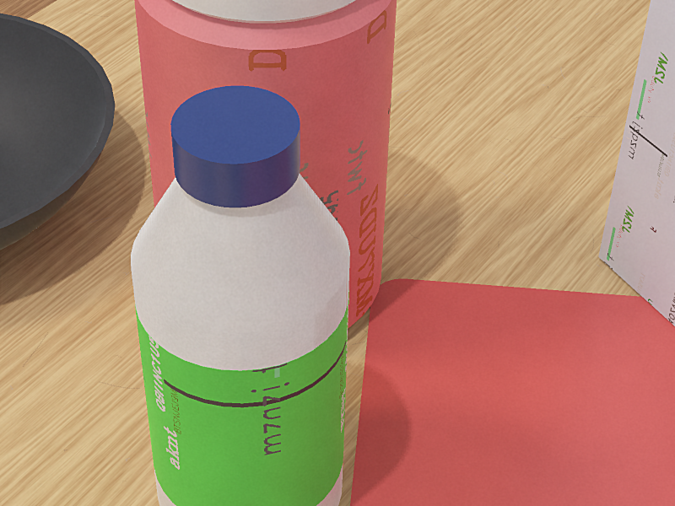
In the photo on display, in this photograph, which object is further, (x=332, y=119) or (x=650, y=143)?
(x=650, y=143)

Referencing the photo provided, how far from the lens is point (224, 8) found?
0.354 meters

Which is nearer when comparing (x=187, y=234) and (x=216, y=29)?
(x=187, y=234)

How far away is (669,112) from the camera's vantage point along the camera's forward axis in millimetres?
419

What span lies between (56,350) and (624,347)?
0.188 metres

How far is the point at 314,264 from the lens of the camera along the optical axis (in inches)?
12.86

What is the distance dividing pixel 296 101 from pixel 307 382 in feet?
0.261

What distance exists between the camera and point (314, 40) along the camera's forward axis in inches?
14.19

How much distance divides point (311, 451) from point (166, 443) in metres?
0.039

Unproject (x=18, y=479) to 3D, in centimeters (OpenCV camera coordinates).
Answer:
(-9.6, 6.8, 40.5)

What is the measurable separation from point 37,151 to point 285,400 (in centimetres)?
20.9

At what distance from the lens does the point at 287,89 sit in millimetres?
368

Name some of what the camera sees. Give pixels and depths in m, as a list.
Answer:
- bottle (242, 313): 0.321 m

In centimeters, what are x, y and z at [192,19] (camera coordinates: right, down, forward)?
(-3.9, -6.2, 36.2)

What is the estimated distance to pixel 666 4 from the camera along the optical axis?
1.322 ft

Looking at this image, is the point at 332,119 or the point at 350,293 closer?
the point at 332,119

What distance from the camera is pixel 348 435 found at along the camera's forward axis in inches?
16.52

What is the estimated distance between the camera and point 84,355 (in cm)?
44.2
